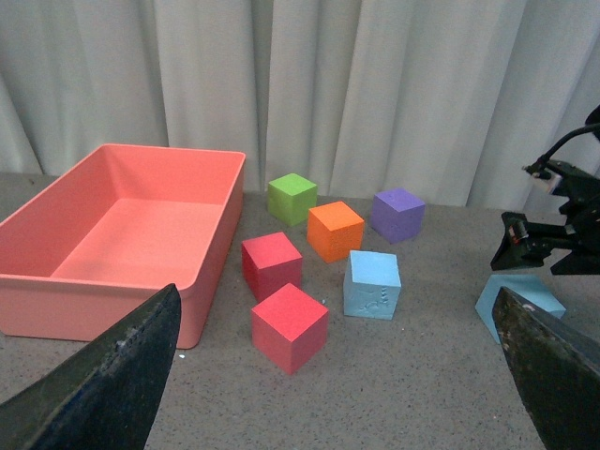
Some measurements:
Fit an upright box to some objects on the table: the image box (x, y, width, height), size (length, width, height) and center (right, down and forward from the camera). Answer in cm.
1. red cube: [251, 284, 78, 91], [6.1, 6.0, 5.8], [-1.1, 11.7, 40.3] cm

